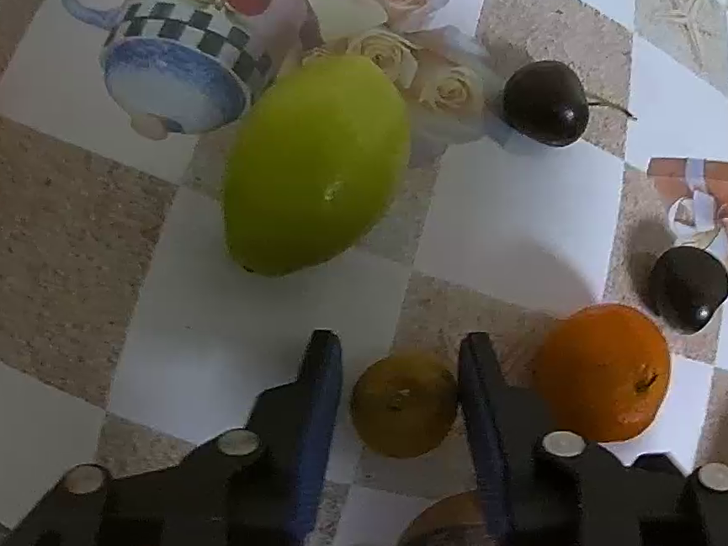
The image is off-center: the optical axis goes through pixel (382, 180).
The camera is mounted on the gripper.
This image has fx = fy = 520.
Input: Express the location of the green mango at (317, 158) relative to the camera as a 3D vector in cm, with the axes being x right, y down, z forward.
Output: [-1.5, -1.0, 10.4]
